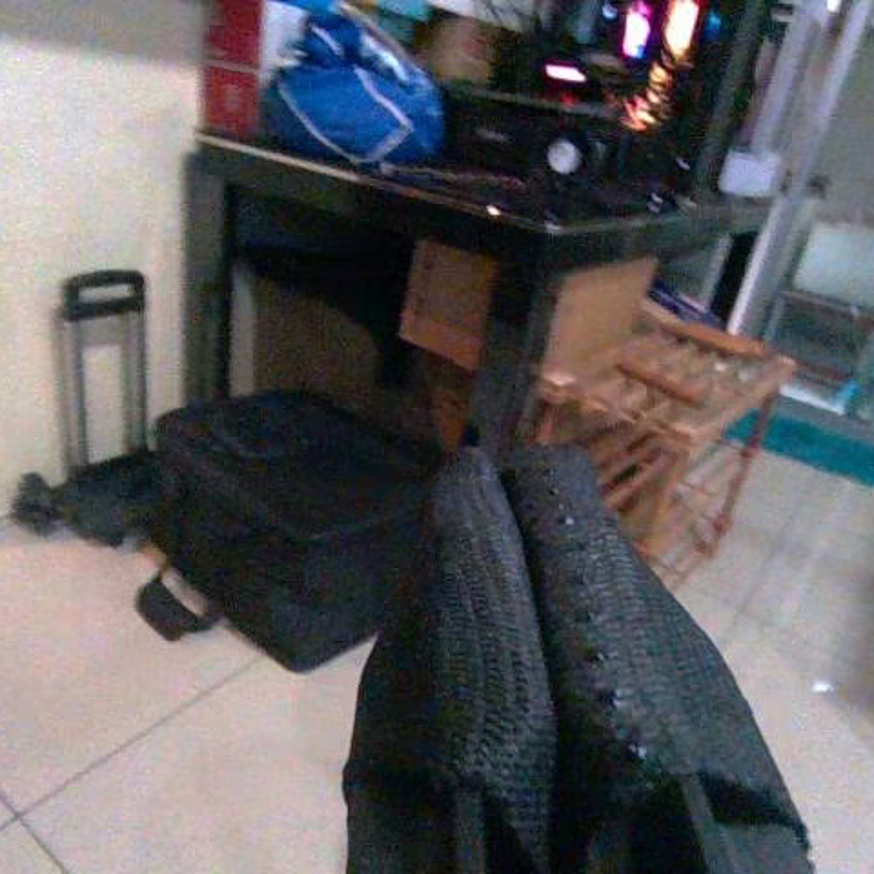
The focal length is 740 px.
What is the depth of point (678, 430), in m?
0.96
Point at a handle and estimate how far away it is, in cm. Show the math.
Position in the image: (75, 310)
Endpoints: (64, 299), (145, 288)
Span in the image = √((145 - 64)² + (299 - 288)²) = 82 px
Physical span ≈ 13.2 cm
Depth = focal length · physical span / span in the image = 740 · 13.2 / 82 = 119.1 cm
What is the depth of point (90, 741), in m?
0.88
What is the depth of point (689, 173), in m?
1.32
